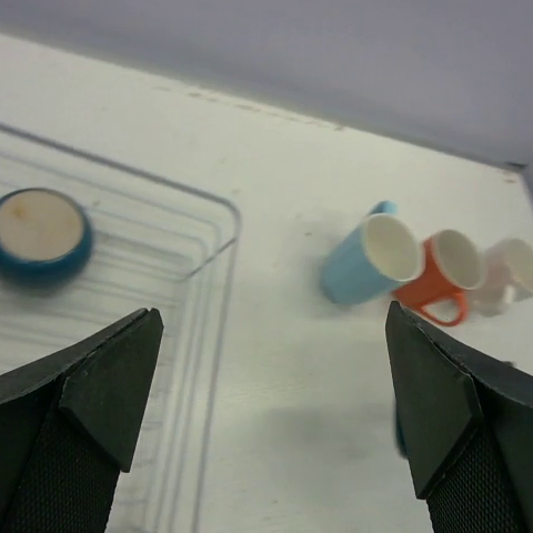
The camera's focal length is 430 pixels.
Question: Sorting objects by depth in ascending order, with depth measured from the camera, which comes first, the blue mug seen at (36,233) or the orange mug seen at (445,278)?
Answer: The blue mug.

Question: Would the orange mug seen at (445,278) need a longer hook than the blue mug seen at (36,233) to pull it in to the camera?
Answer: Yes.

Question: Which direction, left or right, should a viewer glance to move from the blue mug seen at (36,233) over to the light blue cup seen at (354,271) in this picture?
Answer: Right.

Question: With zero at the image's left edge, would a horizontal ruler reading at the blue mug seen at (36,233) exceed one at the light blue cup?
Answer: No.

Question: Placing a thin print of this photo face up on a lightbox and looking down, which side would the orange mug seen at (445,278) appear on: right or left?
Answer: Right.

